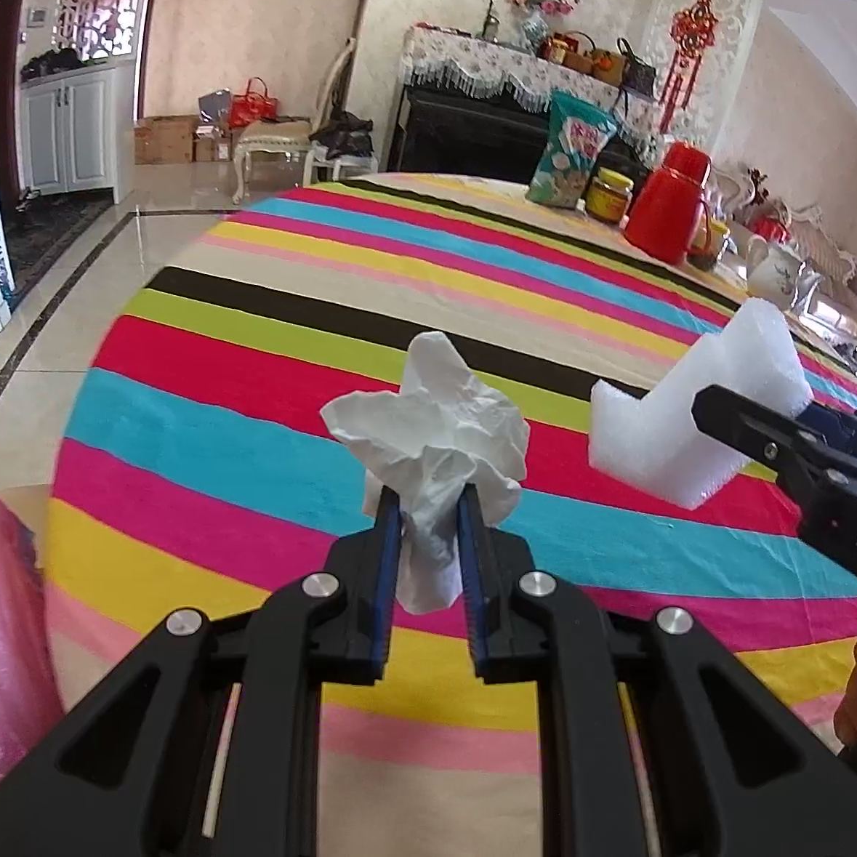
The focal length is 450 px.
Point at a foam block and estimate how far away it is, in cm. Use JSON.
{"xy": [687, 414], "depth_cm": 15.8}
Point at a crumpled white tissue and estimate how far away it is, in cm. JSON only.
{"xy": [432, 429], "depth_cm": 11.7}
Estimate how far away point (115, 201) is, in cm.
223.6
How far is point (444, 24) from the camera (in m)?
1.92
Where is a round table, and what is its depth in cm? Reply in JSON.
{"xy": [258, 378], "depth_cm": 29.7}
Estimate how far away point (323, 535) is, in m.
0.22
